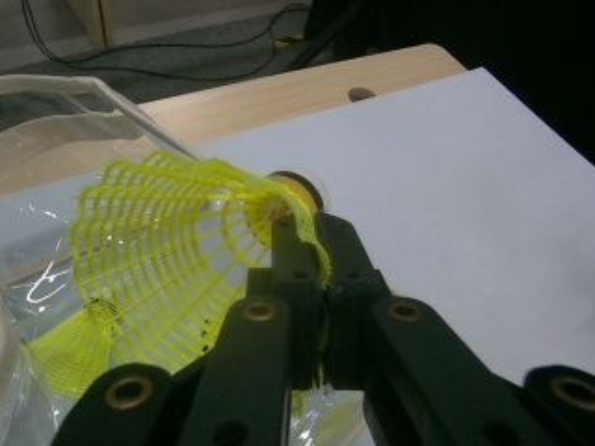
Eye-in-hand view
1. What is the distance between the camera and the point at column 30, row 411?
28.3 centimetres
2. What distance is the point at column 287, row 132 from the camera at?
50.4 centimetres
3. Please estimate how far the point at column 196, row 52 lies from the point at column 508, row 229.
144.7 centimetres
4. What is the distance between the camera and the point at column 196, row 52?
159.4 centimetres
